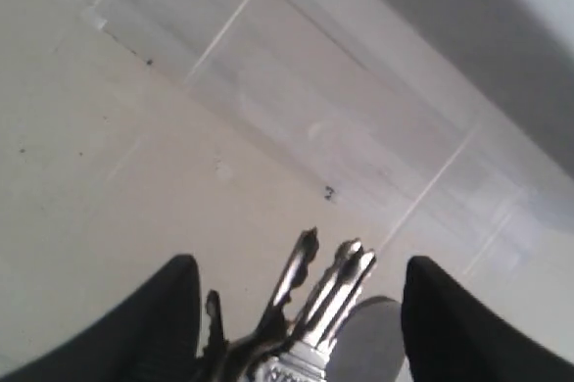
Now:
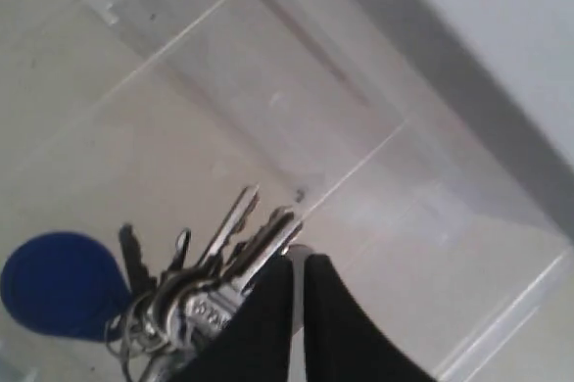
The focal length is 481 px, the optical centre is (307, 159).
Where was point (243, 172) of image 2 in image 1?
[259, 174]
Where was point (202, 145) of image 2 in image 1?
[209, 148]
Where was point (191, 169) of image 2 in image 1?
[200, 177]
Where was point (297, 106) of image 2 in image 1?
[313, 90]
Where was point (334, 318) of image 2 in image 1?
on the gripper
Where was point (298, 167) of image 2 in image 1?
[321, 160]
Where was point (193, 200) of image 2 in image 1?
[206, 211]
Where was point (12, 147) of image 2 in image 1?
out of view
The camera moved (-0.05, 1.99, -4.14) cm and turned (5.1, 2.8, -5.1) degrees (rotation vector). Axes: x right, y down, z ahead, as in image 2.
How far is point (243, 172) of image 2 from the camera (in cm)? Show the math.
Same point in image 1: (259, 174)
Lens distortion: small
Without the rotation = (259, 174) rotated by (-5.1, -2.8, 5.1) degrees = (232, 212)
Shift in y = 212 − 172 = 40 px
Pixels from centre = 212 − 159 = 53 px
Depth = (focal length × move down − pixels from centre × move ahead) / shift = (481 × 1.99 − 53 × (-4.14)) / 40 = (957.19 − (-219.42)) / 40 = 1176.61 / 40 = 29.4 cm
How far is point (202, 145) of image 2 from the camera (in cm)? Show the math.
Same point in image 1: (209, 148)
Lens distortion: small
Without the rotation = (209, 148) rotated by (-5.1, -2.8, 5.1) degrees = (184, 181)
Shift in y = 181 − 145 = 36 px
Pixels from centre = 181 − 159 = 22 px
Depth = (focal length × move down − pixels from centre × move ahead) / shift = (481 × 1.99 − 22 × (-4.14)) / 36 = (957.19 − (-91.08)) / 36 = 1048.27 / 36 = 29.1 cm
